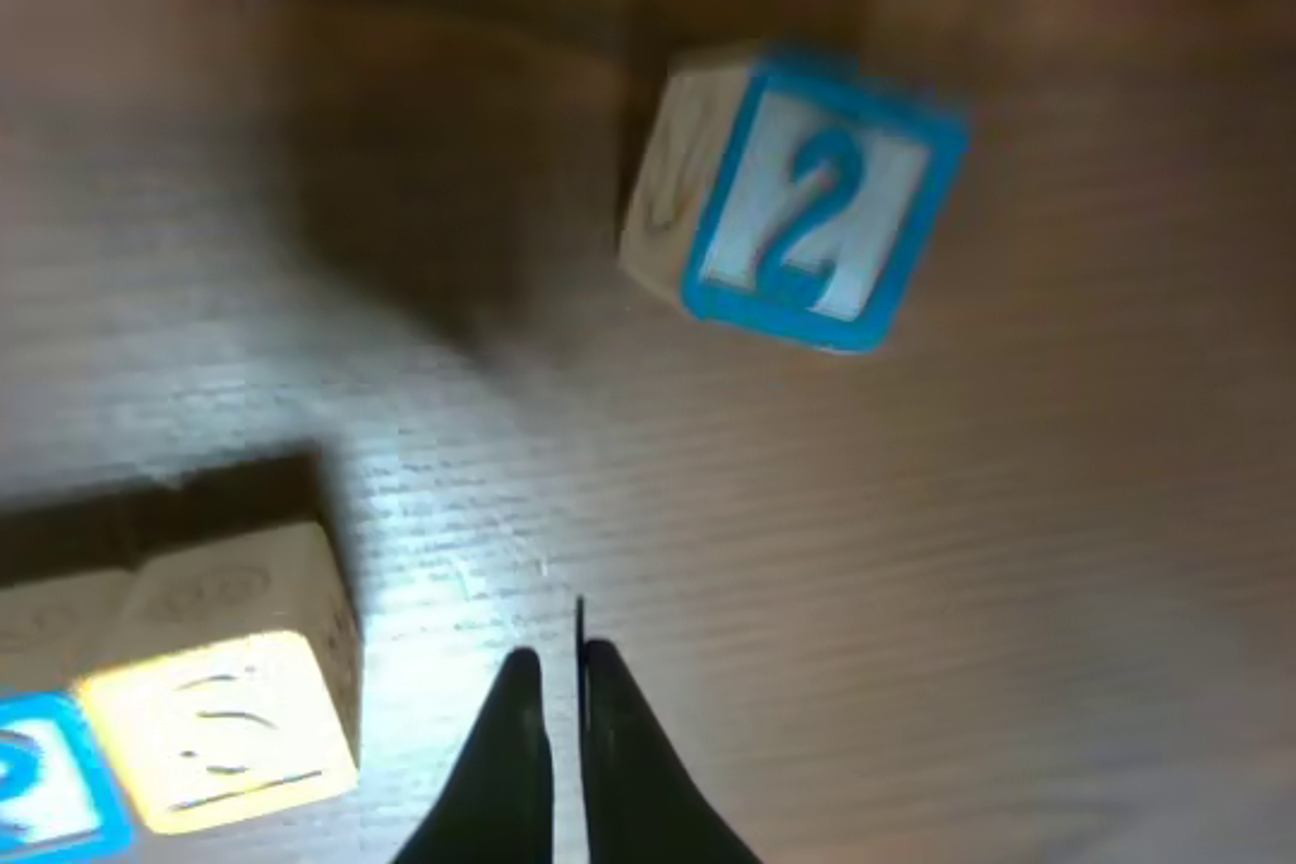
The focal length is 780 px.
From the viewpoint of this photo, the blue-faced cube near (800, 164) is 9.2 centimetres away.
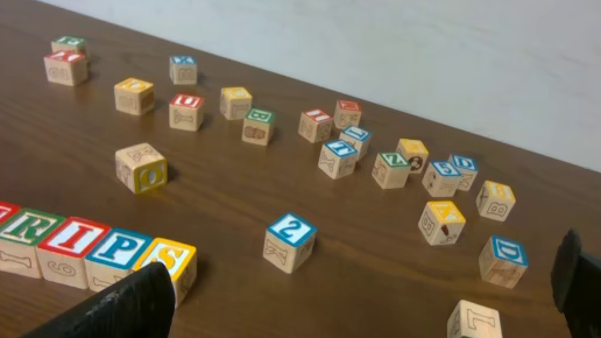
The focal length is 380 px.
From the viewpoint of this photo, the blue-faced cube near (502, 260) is 32.5 centimetres away.
